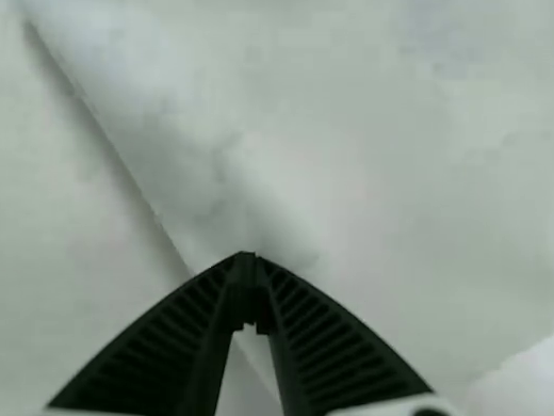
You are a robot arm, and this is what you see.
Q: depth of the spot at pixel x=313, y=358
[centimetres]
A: 9
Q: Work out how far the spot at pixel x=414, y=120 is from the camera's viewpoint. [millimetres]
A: 166
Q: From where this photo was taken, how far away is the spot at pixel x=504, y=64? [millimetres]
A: 166
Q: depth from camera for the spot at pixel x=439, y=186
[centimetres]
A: 17
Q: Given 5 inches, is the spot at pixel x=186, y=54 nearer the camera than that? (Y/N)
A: N.
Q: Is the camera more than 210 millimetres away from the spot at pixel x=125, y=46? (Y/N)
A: N.
